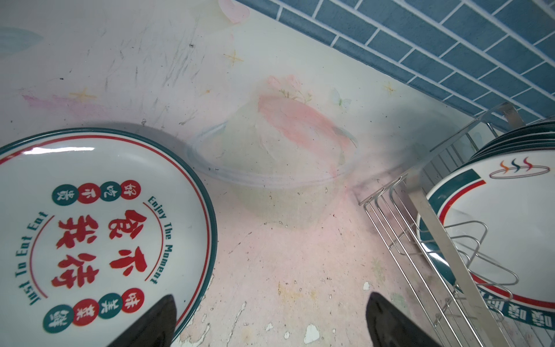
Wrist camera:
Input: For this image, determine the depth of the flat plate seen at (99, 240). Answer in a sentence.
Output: The camera sees the flat plate seen at (99, 240) at a depth of 17.9 cm.
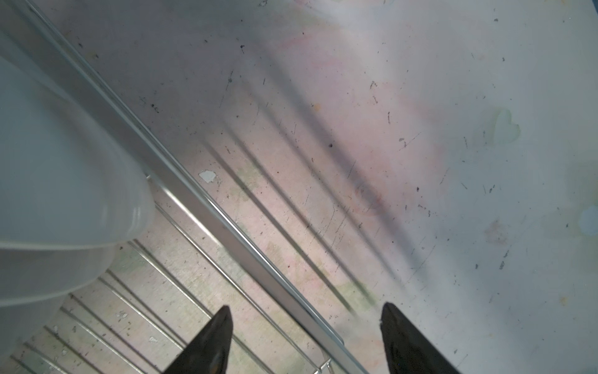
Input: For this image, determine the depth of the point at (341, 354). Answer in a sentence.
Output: The camera sees the point at (341, 354) at a depth of 20.7 cm.
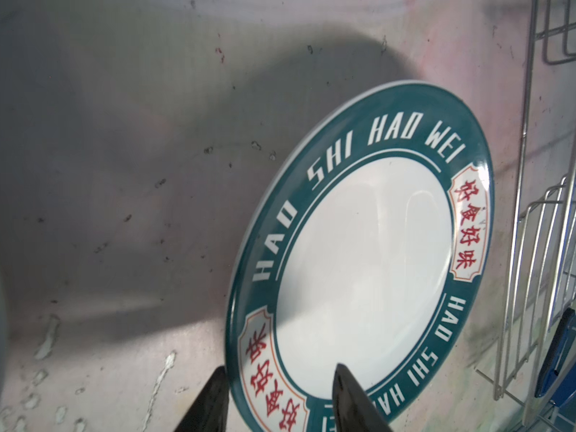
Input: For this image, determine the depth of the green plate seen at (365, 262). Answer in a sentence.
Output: The camera sees the green plate seen at (365, 262) at a depth of 13.8 cm.
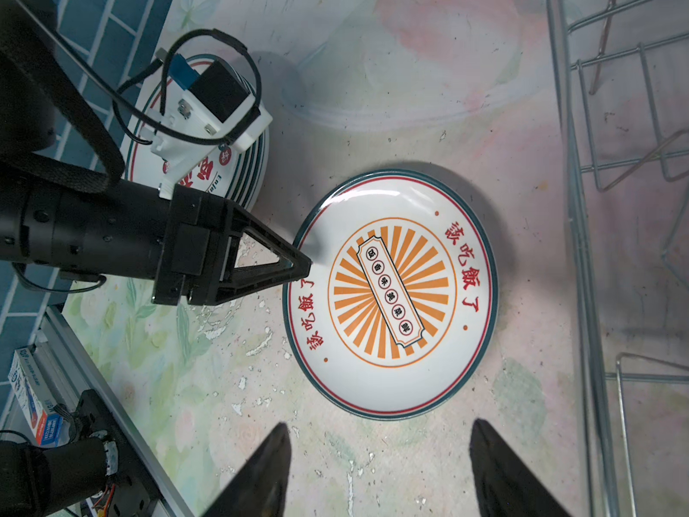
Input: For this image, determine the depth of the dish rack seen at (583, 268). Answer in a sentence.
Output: The camera sees the dish rack seen at (583, 268) at a depth of 17.1 cm.
